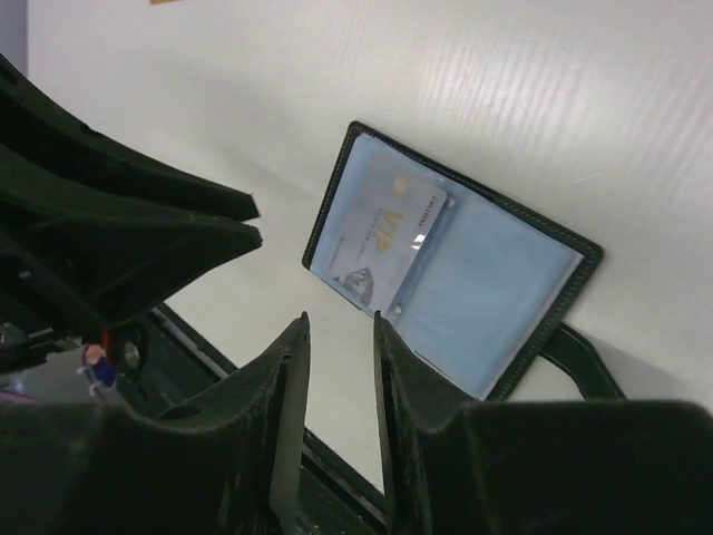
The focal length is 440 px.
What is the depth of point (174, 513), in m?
0.048
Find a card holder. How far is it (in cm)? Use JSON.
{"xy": [474, 275], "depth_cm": 22.8}
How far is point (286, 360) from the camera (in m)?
0.104
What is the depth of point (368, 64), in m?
0.255
